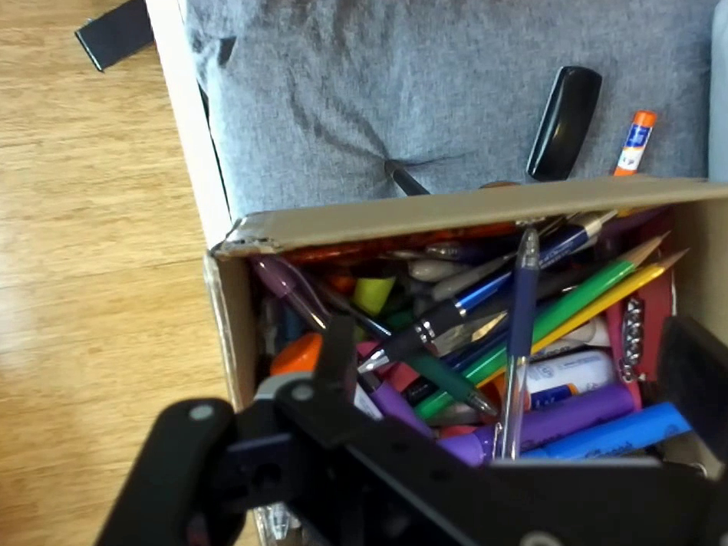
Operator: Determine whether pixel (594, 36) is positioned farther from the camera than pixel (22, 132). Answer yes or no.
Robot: no
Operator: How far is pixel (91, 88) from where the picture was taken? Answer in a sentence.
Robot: Looking through the camera, pixel (91, 88) is about 117.1 cm away.
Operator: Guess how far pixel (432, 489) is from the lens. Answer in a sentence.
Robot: Looking through the camera, pixel (432, 489) is about 8.1 cm away.
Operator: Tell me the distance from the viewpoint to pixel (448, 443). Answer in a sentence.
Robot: The distance from the camera to pixel (448, 443) is 25.0 cm.
